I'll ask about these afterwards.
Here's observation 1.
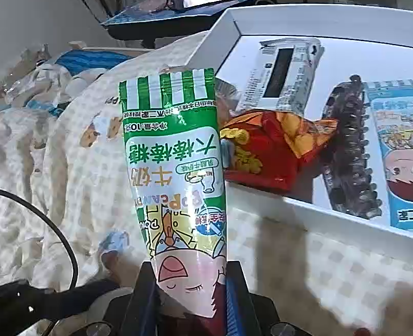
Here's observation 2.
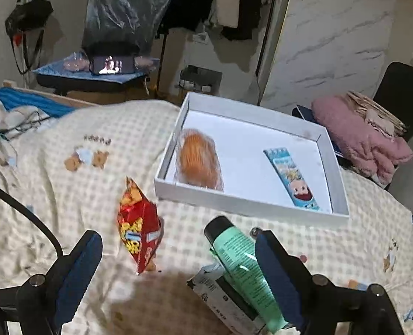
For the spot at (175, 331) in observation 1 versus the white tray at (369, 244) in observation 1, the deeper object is the white tray at (369, 244) in observation 1.
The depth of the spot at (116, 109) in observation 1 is 0.360 metres.
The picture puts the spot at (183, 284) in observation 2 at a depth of 0.220 metres.
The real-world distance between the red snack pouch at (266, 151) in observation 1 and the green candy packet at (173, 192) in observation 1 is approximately 0.087 metres.
